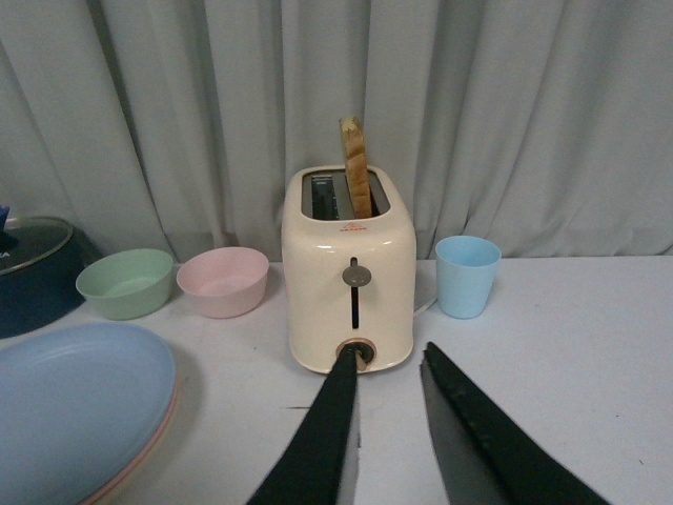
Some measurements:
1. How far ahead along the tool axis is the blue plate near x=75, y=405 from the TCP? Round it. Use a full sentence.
Along the tool axis, the blue plate near x=75, y=405 sits beyond the tool tip by 20 centimeters.
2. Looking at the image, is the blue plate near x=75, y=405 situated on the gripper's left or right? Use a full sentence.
Measured against the claw, the blue plate near x=75, y=405 lies left.
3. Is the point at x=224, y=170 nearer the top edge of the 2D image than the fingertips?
Yes.
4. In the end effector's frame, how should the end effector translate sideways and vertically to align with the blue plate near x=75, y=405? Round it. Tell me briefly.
Go 26 centimeters to the left and 26 centimeters down.
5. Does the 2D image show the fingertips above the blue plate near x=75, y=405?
Yes.
